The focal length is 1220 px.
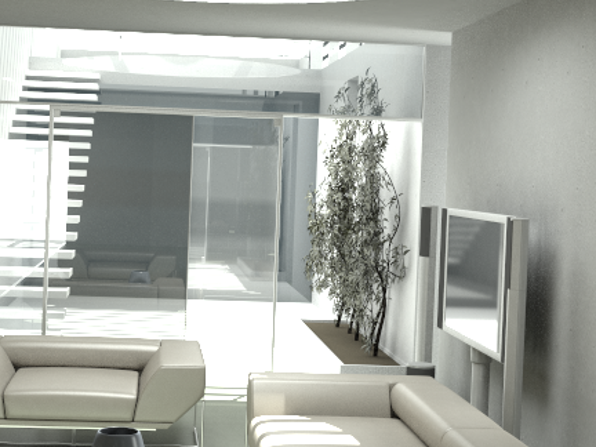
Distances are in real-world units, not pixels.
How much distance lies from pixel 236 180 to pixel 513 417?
12.9ft

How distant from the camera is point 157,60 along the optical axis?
9354 mm

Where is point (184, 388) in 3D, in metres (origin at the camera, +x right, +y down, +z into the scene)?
(-0.63, 0.90, 6.72)

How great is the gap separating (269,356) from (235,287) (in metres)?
0.60

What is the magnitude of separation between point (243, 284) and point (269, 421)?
11.3ft

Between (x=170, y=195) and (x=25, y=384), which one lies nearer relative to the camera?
(x=25, y=384)

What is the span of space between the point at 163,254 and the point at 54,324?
99cm

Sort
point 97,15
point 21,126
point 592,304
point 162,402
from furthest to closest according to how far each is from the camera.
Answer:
point 21,126
point 97,15
point 162,402
point 592,304

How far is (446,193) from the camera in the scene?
28.8 ft

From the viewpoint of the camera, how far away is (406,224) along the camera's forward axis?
10.1 meters

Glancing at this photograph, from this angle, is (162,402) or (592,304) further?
(162,402)

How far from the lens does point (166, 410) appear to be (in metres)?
6.72

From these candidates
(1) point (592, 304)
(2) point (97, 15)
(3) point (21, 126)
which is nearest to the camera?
(1) point (592, 304)

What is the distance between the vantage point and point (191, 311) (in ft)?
30.9

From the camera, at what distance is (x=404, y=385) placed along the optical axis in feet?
20.8

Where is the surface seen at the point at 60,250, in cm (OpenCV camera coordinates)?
(-182, 21, 929)

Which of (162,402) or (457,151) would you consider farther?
(457,151)

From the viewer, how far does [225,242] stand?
9.44 m

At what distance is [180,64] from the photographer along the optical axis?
369 inches

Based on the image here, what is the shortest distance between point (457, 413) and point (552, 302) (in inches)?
42.9

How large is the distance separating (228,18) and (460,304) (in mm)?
2582

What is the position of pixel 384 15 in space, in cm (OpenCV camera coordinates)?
(56, -136, 799)

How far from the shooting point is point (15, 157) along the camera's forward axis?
925 cm
